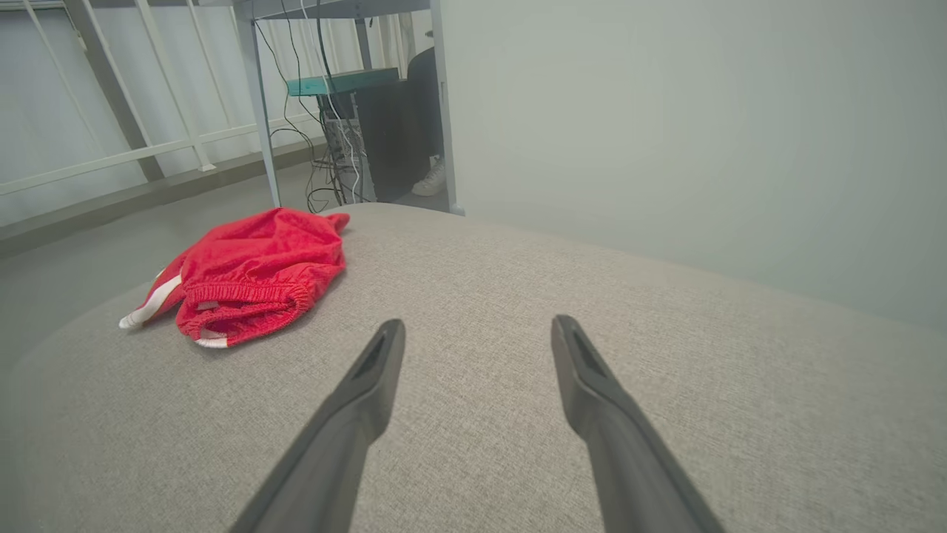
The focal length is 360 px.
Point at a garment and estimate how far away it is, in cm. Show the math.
Location: (251, 275)
Edges: (119, 320), (342, 249)
Size in the image = sqrt((342 - 119)^2 + (320 - 249)^2) = 234 px
Real size: about 22.7 cm
Distance = focal length * real size / size in the image = 360 * 22.7 / 234 = 34.9 cm
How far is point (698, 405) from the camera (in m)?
0.213
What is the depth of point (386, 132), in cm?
133.2
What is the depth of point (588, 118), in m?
0.609
